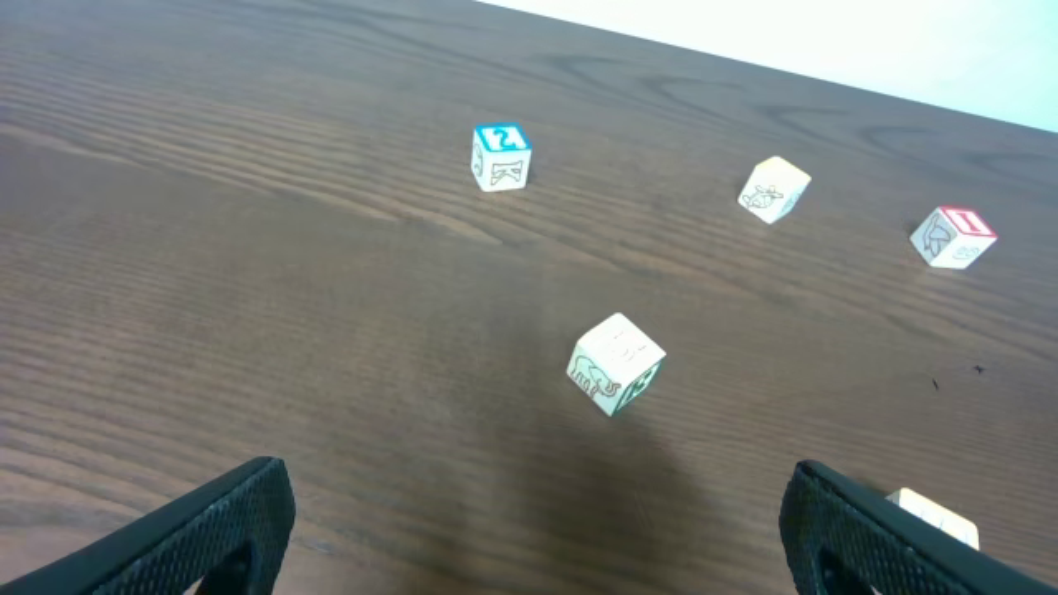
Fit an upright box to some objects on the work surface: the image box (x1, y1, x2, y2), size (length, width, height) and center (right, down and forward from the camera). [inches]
- white toy block: [567, 312, 666, 416], [1.3, 1.2, 1.2], [1.5, 1.4, 9.8] in

